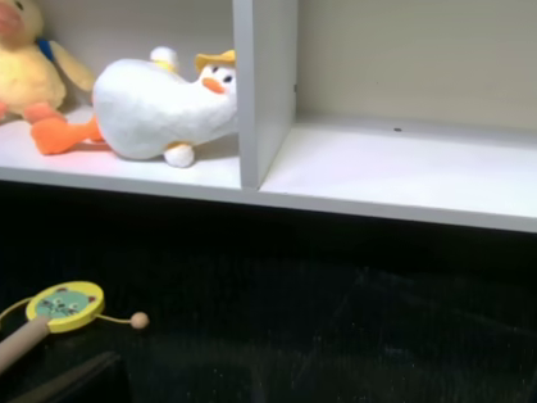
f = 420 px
Question: Give the two-axis move, ignoring depth, that centers the gripper on the white goose plush located at (162, 114). Answer in a sentence.
Answer: To line the gripper up with the white goose plush located at (162, 114), it should move 0.134m to the left and 0.003m up.

Question: how far in front of the tool tip is the white goose plush located at (162, 114), along the approach
Answer in a sentence.
Answer: Projected onto the approach axis, the distance from the fingertips to the white goose plush located at (162, 114) comes to 0.251m.

Question: Which of the small rattle drum located at (66, 307) and the yellow duck plush located at (17, 58) is closer to the fingertips? Answer in a sentence.
Answer: Of the yellow duck plush located at (17, 58) and the small rattle drum located at (66, 307), the one with less distance to the fingertips is the small rattle drum.

